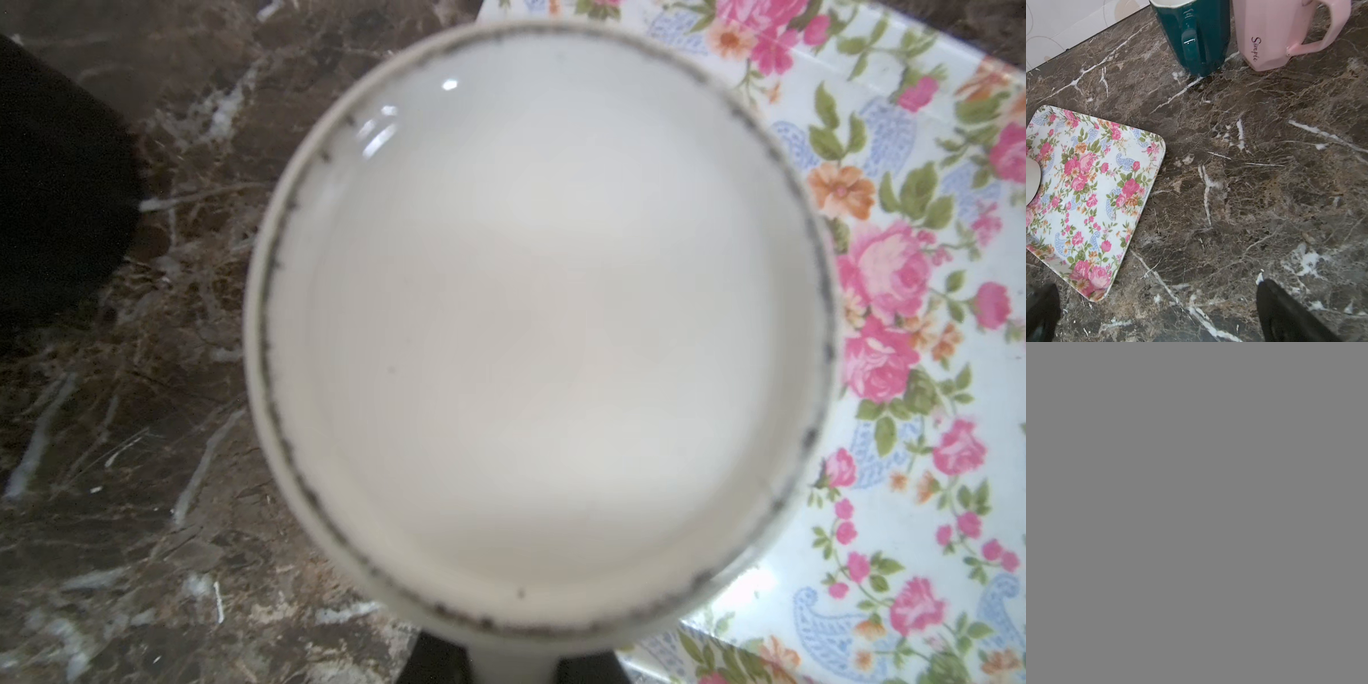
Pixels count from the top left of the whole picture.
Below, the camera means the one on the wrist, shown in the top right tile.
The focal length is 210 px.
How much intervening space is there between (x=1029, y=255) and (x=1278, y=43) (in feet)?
1.401

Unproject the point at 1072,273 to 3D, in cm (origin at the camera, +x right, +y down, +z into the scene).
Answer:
(-16.7, 12.9, 25.2)

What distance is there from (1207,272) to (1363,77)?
0.857 feet

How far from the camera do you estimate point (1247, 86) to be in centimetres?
29.3

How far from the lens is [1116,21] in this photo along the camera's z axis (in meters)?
0.430

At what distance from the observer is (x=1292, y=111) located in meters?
0.270

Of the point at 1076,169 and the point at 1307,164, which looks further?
the point at 1076,169

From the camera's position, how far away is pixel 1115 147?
305mm

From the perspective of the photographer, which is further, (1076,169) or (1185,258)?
(1076,169)

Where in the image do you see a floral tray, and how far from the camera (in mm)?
(1093,196), 285 mm

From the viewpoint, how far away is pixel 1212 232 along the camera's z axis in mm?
244

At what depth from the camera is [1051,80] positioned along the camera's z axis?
398 millimetres

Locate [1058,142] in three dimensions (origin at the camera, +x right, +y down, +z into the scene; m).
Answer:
(-0.248, -0.048, 0.335)

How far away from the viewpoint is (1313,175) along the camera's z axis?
243 mm

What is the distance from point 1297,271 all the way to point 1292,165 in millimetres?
102

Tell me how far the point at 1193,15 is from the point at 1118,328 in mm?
333

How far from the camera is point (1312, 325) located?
74mm

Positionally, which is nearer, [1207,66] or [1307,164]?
[1307,164]
